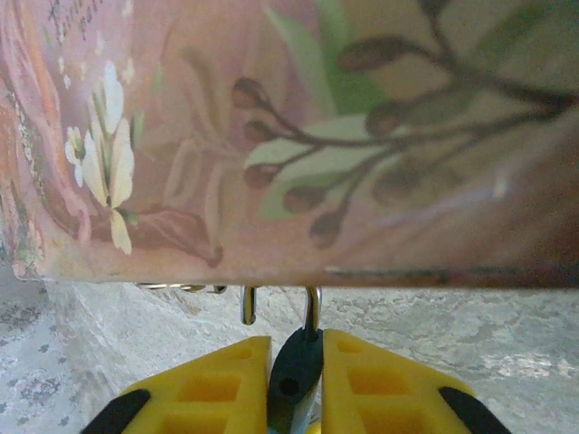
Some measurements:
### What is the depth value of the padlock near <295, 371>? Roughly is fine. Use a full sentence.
The padlock near <295, 371> has a depth from the camera of 8 centimetres.

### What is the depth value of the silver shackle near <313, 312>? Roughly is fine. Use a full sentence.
The silver shackle near <313, 312> has a depth from the camera of 9 centimetres.

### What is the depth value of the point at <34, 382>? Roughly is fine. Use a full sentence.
The point at <34, 382> has a depth from the camera of 53 centimetres.

